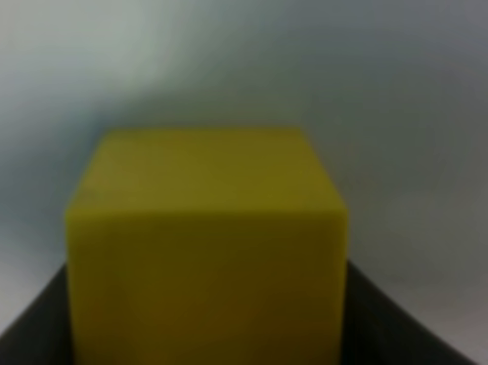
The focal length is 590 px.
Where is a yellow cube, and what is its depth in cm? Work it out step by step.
Position in the image: (204, 248)
Endpoints: (66, 246), (346, 246)
Size in pixels = 346 − 66 = 280 px
Real size ≈ 4.3 cm
Distance = focal length × real size ÷ size in pixels = 590 × 4.3 ÷ 280 = 9.1 cm
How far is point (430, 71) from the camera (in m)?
0.114
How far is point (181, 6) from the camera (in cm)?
11.4
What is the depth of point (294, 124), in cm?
12.0
